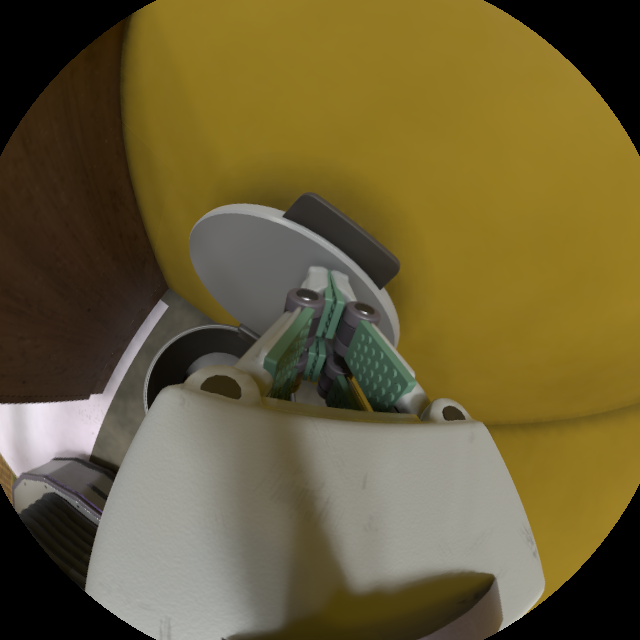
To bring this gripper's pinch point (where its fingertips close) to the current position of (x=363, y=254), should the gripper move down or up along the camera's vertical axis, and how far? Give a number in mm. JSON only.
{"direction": "up", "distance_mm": 35}

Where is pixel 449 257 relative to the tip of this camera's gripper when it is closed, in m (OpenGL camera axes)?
(0.099, 0.045, -0.011)

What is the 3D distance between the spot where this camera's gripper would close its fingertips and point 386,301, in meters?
0.048

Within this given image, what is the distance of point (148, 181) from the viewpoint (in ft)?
0.637

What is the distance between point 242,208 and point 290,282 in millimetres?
68

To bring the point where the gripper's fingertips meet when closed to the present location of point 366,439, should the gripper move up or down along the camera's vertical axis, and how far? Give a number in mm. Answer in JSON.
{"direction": "down", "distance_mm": 23}

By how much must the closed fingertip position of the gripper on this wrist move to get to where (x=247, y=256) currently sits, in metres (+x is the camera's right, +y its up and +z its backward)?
(-0.057, 0.048, -0.032)

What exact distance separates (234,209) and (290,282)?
7.0 centimetres

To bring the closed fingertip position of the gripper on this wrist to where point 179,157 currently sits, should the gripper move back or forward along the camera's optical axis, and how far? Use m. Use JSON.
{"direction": "forward", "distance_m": 0.020}

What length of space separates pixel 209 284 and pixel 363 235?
0.711 feet

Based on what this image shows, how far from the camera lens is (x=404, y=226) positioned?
13.9cm

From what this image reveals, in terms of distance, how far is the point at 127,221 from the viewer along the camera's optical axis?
0.821 feet

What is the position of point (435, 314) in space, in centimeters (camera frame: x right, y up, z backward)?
(11.6, 0.6, -19.7)

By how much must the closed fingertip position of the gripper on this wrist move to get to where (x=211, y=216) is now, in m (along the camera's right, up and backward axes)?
(-0.081, 0.075, -0.007)

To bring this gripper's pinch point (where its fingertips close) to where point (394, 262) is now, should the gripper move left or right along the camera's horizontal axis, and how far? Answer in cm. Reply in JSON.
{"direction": "right", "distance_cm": 4.2}

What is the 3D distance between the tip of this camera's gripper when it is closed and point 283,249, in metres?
0.051

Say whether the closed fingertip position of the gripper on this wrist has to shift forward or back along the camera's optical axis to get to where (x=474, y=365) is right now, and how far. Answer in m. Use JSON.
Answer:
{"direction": "forward", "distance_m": 0.102}

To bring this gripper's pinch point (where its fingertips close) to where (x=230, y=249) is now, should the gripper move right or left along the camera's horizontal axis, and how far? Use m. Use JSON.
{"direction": "left", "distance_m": 0.074}

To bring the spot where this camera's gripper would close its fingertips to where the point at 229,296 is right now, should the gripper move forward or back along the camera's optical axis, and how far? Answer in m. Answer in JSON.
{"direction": "forward", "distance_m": 0.121}

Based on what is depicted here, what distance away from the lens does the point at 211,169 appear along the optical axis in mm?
156
